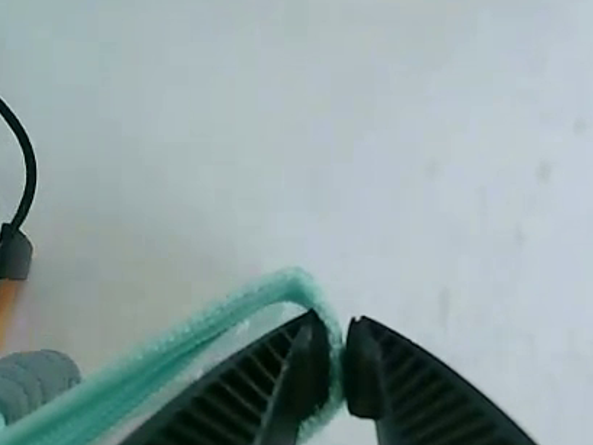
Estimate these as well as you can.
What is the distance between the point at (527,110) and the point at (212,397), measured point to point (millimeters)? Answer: 289 millimetres.
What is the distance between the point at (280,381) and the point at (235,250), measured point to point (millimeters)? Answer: 232 millimetres.
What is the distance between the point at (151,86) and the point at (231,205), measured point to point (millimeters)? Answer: 87 millimetres.
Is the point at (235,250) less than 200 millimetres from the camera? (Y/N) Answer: N.
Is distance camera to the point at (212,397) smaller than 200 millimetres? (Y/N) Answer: Y.
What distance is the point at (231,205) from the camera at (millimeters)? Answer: 353 millimetres.
